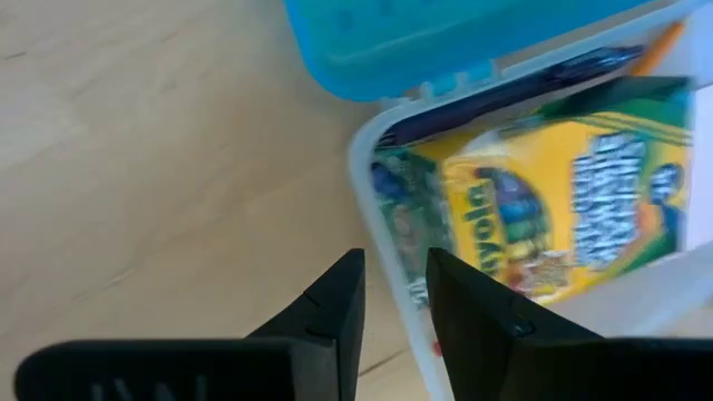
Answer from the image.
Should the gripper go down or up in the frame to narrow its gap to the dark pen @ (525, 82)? up
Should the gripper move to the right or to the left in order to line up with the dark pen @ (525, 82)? right
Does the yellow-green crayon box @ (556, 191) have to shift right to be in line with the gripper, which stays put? Nope.
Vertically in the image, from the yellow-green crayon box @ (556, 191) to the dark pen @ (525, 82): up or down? up
